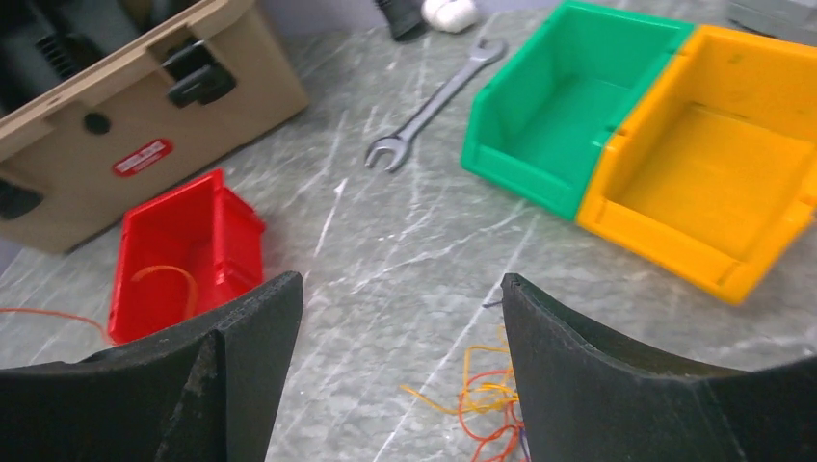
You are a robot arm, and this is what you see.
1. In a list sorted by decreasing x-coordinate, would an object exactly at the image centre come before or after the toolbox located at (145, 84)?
before
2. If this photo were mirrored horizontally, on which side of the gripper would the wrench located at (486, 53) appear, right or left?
left
